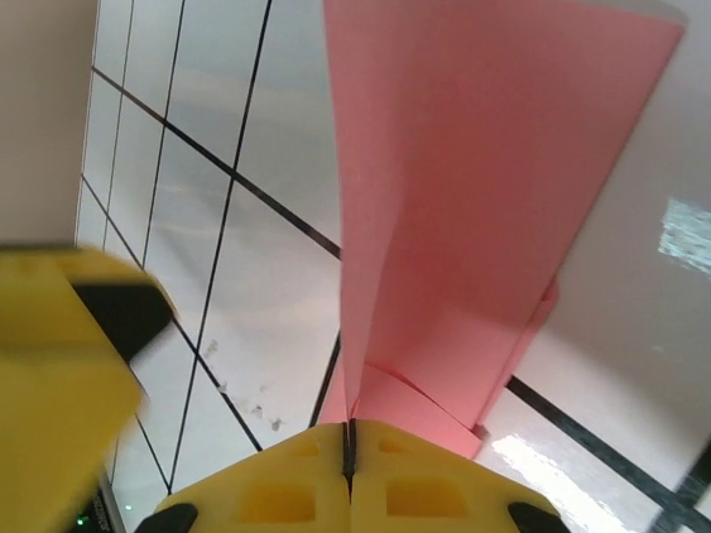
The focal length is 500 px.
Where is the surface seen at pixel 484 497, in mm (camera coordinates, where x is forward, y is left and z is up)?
(65, -17, -30)

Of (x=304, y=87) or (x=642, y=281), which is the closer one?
(x=642, y=281)

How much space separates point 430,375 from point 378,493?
0.077m

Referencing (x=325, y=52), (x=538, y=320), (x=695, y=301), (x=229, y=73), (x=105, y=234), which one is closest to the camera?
(x=695, y=301)

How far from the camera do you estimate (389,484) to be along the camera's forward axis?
0.227 ft

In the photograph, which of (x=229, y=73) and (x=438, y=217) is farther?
(x=229, y=73)

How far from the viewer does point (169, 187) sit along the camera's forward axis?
0.294 meters

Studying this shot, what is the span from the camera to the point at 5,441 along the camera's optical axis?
82 mm

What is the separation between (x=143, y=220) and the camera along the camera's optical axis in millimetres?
331

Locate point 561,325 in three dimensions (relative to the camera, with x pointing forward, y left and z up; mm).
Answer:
(112, -46, -13)

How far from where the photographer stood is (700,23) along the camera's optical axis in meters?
0.092

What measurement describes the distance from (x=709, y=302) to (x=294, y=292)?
13.4cm

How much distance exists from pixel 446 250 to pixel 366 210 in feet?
0.116

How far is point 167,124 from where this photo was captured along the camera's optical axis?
0.297 metres

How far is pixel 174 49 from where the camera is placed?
287mm

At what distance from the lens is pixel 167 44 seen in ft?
0.970

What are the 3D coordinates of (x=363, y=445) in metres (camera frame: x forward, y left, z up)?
(0.079, -0.001, -0.028)

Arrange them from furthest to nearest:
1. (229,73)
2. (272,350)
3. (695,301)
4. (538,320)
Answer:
(229,73) > (272,350) > (538,320) > (695,301)

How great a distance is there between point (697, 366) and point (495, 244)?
0.048 metres

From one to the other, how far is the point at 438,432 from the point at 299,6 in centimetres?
16.0

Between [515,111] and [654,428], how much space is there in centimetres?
7.4

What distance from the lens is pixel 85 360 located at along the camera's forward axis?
3.67 inches

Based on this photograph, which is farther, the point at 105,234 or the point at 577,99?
the point at 105,234
